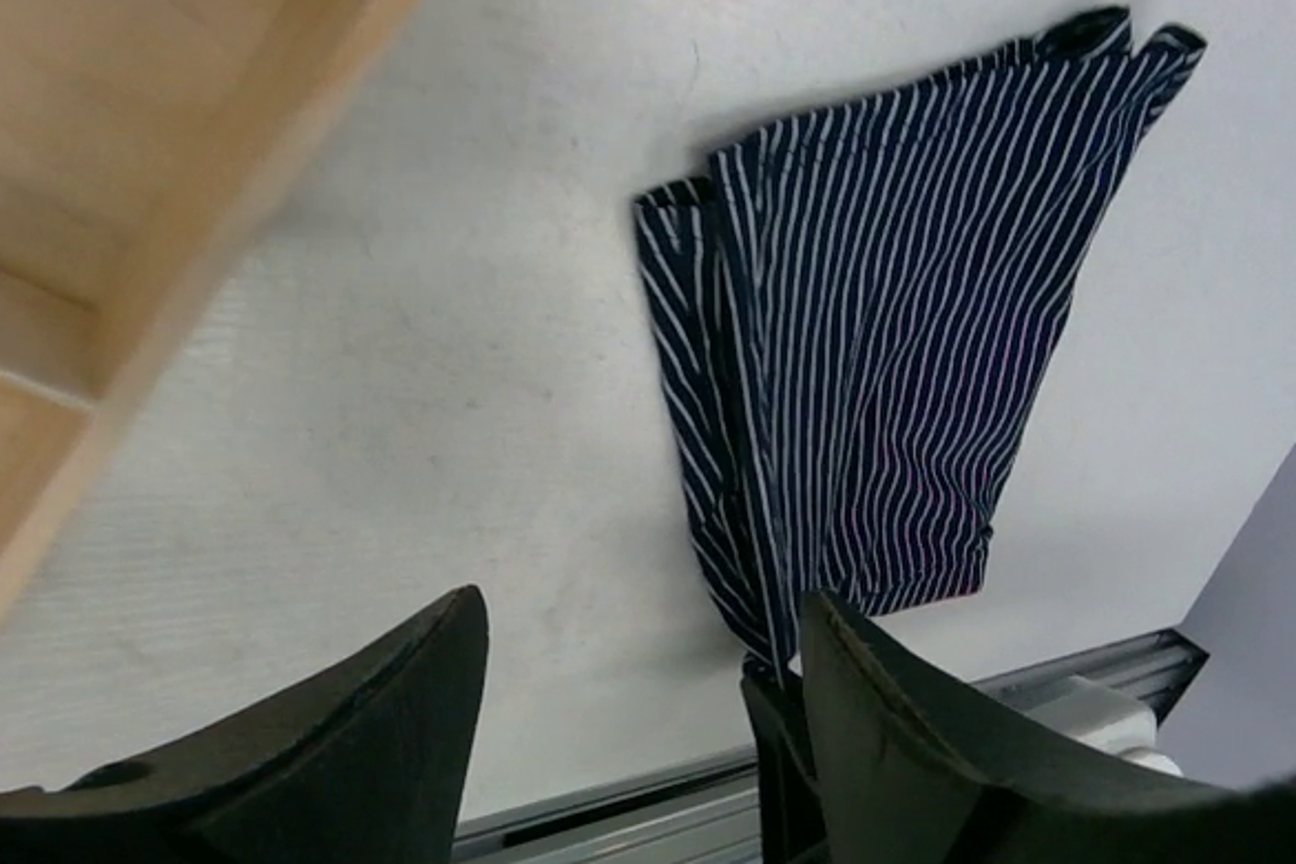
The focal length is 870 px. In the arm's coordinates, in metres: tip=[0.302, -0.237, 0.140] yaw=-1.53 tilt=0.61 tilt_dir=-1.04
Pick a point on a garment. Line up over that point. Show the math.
Garment: pixel (859, 286)
Spot straight below the gripper: (419, 334)
Error right in the picture ≈ 0.153 m
Error up in the picture ≈ -0.014 m, after correcting for the viewing angle (in raw pixels, the point is above the landing spot)
Picture right, in the arm's axes = (cos(yaw), sin(yaw)) = (cos(-1.53), sin(-1.53)) = (0.041, -0.999)
Picture up, in the arm's axes = (-sin(yaw), cos(yaw)) = (0.999, 0.041)
Move = error right * picture right + error up * picture up = 0.153 * (0.041, -0.999) + (-0.014) * (0.999, 0.041) = (-0.008, -0.153) m
Target = tip + move = (0.302, -0.237) + (-0.008, -0.153) = (0.294, -0.390) m
Distance to move = sqrt((-0.008)^2 + (-0.153)^2) = 0.153 m
Lined up to begin with (within 0.02 m)? 0.153 >= 0.02, so no
